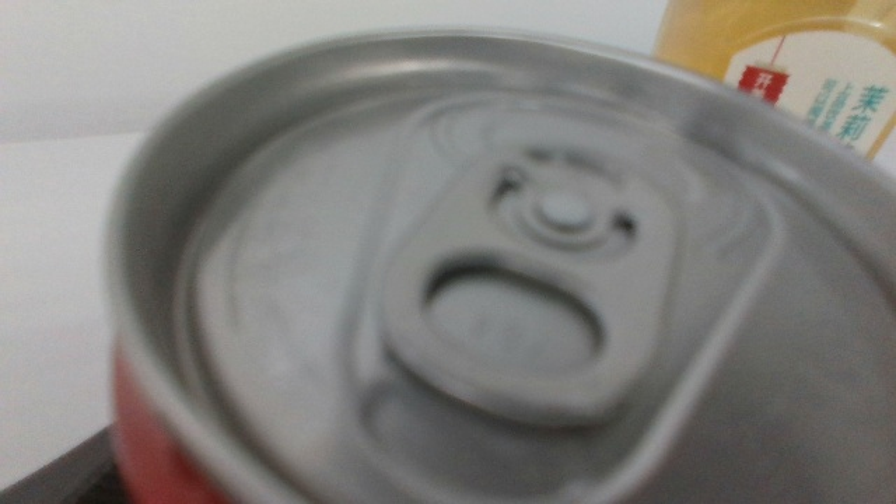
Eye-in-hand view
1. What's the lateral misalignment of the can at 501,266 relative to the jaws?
The lateral shift required before the jaws line up with the can at 501,266 is 13 millimetres to the right.
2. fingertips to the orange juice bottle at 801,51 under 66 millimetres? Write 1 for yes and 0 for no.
0
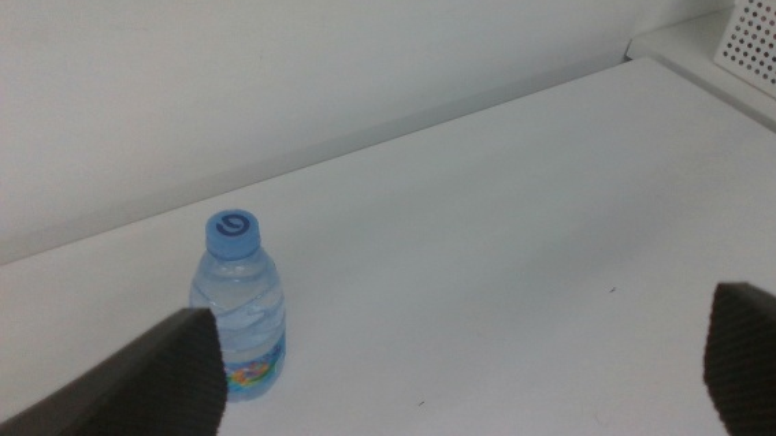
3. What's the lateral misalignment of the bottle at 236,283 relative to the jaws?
The lateral shift required before the jaws line up with the bottle at 236,283 is 136 millimetres to the left.
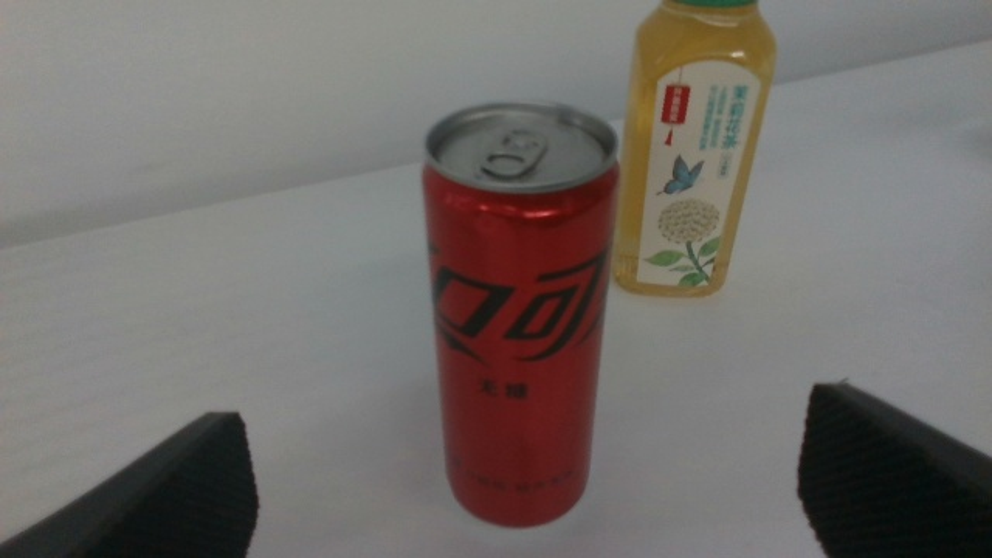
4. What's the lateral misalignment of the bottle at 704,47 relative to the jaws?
The lateral shift required before the jaws line up with the bottle at 704,47 is 83 millimetres to the right.
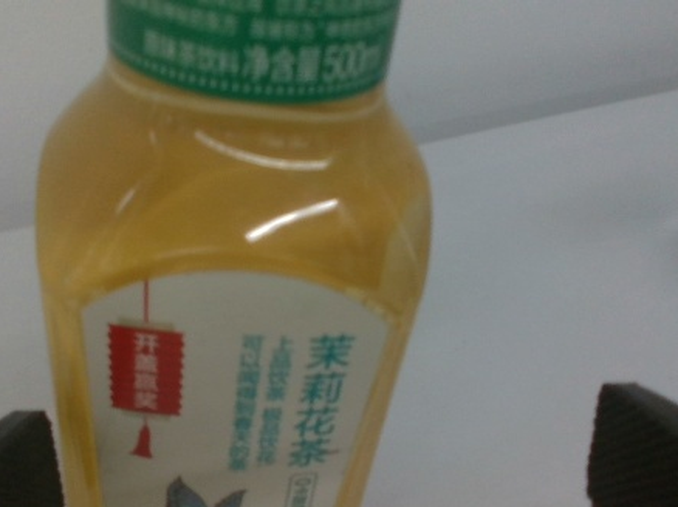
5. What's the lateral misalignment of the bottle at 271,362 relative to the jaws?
The lateral shift required before the jaws line up with the bottle at 271,362 is 7 millimetres to the left.
